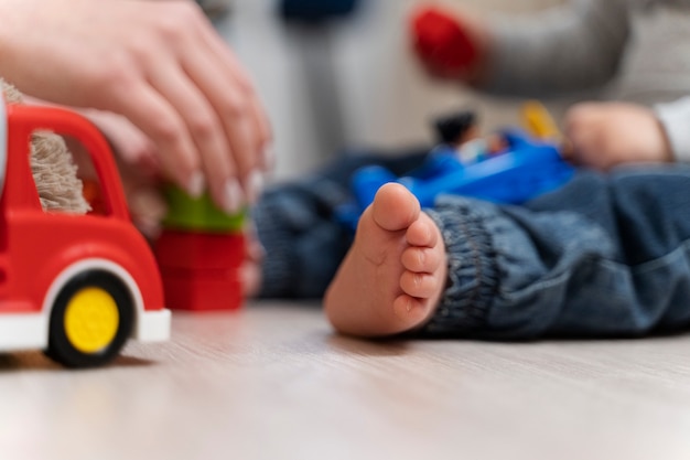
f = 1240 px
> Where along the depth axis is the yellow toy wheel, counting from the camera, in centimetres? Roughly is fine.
approximately 52 cm
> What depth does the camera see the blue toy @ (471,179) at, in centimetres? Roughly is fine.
approximately 73 cm
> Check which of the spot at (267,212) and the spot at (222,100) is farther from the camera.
the spot at (267,212)
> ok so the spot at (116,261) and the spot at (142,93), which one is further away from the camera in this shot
the spot at (142,93)
